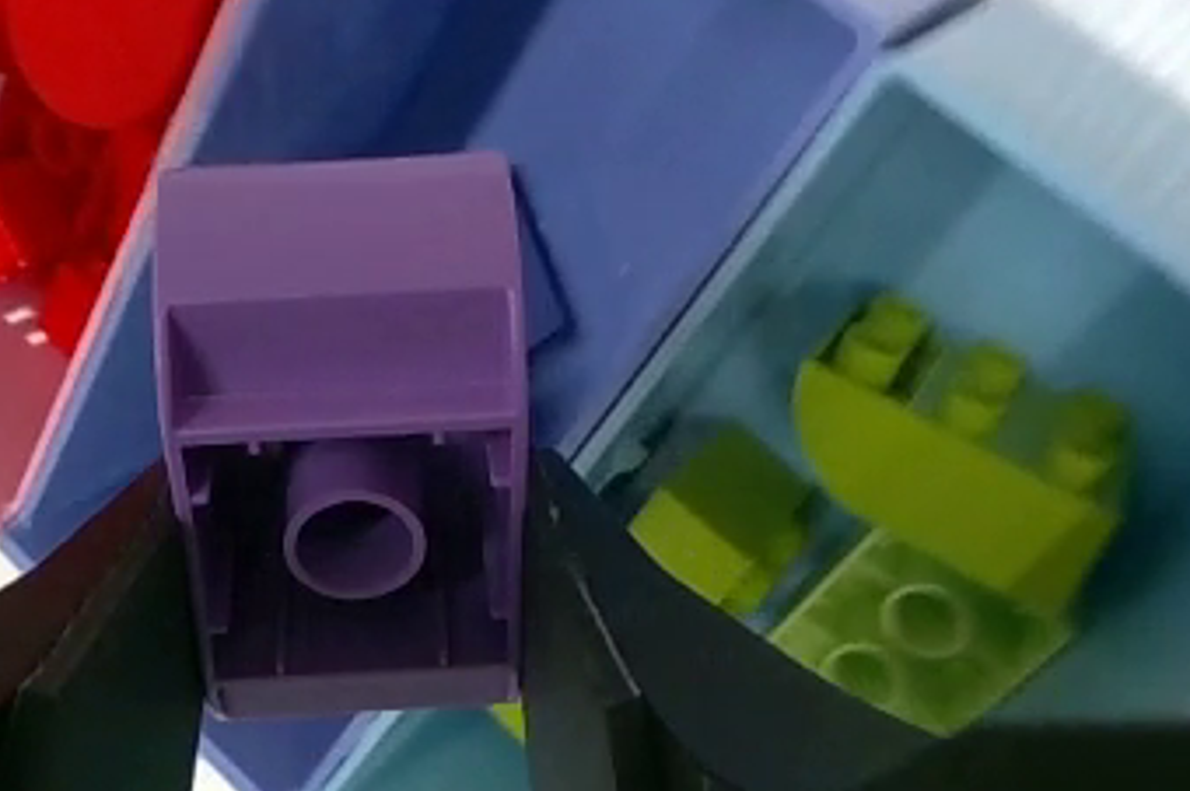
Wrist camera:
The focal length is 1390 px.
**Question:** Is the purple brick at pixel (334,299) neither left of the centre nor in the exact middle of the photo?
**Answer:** no

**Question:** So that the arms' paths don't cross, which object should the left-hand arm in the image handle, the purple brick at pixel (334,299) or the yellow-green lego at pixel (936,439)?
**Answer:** the purple brick

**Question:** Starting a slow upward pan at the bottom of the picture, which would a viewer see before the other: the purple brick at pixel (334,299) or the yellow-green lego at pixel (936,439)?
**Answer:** the yellow-green lego

